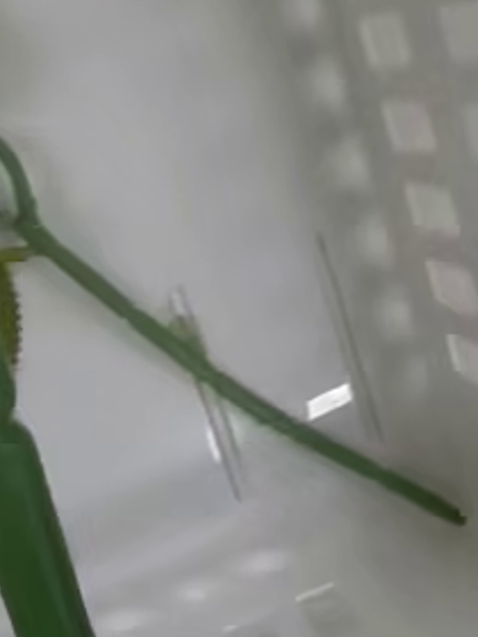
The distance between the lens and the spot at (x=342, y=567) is 298 mm.
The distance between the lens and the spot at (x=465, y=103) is 222 mm.
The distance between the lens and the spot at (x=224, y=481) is 288 mm.
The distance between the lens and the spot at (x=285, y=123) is 261 mm.
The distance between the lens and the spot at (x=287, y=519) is 298 mm.
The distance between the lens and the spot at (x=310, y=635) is 286 mm.
